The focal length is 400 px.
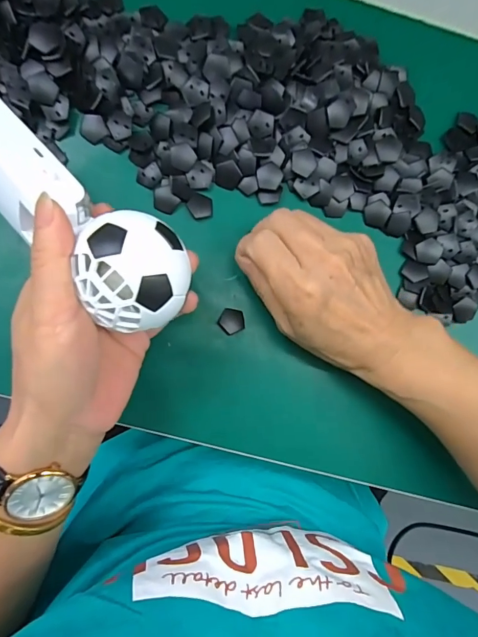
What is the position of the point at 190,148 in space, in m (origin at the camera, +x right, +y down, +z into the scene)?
(-0.035, -0.118, 0.290)

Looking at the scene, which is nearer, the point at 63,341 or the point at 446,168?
the point at 63,341

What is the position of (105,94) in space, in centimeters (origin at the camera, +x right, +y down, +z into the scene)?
(-9.4, -15.5, 28.8)

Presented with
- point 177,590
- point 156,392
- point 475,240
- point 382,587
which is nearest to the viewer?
point 177,590

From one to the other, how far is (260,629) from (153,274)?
0.183 meters

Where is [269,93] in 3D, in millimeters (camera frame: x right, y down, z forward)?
(20, -155, 291)

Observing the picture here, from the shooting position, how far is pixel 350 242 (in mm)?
245

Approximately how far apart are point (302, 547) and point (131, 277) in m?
0.188

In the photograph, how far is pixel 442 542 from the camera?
100.1cm

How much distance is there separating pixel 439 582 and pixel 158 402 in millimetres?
1195

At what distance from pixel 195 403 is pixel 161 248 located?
133mm

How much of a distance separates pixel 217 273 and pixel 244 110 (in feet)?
0.373

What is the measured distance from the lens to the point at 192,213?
0.292 m

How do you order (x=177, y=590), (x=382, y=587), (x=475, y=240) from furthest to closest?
1. (x=475, y=240)
2. (x=382, y=587)
3. (x=177, y=590)

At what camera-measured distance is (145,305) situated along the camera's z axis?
0.638 feet

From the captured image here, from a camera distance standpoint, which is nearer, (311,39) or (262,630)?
(262,630)

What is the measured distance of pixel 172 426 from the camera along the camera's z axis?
28.1cm

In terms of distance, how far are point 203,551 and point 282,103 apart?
29.5 cm

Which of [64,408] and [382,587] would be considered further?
[382,587]

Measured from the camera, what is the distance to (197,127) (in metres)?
0.288

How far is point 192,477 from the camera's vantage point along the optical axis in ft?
1.027

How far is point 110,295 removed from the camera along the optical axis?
0.188m

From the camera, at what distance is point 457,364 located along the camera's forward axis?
0.792 ft
